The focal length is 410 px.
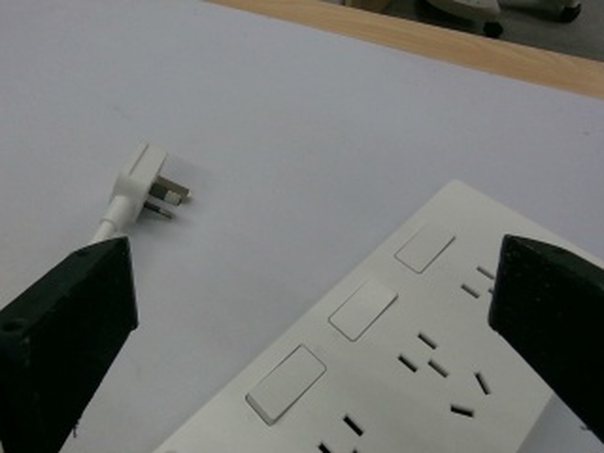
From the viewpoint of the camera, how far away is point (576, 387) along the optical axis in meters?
0.079

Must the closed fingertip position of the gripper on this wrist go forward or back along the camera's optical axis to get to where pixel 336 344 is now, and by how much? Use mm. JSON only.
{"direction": "forward", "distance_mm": 46}

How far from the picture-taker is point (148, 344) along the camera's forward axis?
183mm

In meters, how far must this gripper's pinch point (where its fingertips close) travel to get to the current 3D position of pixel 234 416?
0.070

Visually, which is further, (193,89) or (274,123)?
(193,89)

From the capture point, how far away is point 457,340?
0.161 metres

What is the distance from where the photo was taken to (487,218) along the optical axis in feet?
0.652

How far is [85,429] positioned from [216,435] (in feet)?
0.208

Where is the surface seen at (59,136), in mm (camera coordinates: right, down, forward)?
(-168, -62, 272)

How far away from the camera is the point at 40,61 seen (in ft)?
1.091

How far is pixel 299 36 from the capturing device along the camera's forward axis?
1.161 ft

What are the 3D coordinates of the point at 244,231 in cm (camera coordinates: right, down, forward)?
(-3.2, 0.3, 22.3)

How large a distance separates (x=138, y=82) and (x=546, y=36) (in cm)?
165.6

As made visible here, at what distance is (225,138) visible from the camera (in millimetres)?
271

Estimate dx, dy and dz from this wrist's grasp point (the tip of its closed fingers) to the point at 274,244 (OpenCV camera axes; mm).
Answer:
(-17, 1, 106)

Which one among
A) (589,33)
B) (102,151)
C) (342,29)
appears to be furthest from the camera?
(589,33)

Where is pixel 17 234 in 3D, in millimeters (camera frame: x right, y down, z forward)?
(-160, 5, 219)

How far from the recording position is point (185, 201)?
237 mm

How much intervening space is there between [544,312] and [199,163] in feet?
0.699

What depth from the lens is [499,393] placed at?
0.490ft

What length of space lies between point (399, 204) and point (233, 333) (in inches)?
4.59

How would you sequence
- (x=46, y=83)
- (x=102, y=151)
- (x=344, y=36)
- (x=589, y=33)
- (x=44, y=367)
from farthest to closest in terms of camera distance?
1. (x=589, y=33)
2. (x=344, y=36)
3. (x=46, y=83)
4. (x=102, y=151)
5. (x=44, y=367)

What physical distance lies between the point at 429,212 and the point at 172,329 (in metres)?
0.134

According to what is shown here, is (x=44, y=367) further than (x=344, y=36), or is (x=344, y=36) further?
(x=344, y=36)

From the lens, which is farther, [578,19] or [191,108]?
[578,19]

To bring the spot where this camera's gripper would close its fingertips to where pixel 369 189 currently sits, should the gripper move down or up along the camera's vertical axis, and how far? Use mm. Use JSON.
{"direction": "up", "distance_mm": 30}

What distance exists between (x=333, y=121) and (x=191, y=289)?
5.96 inches
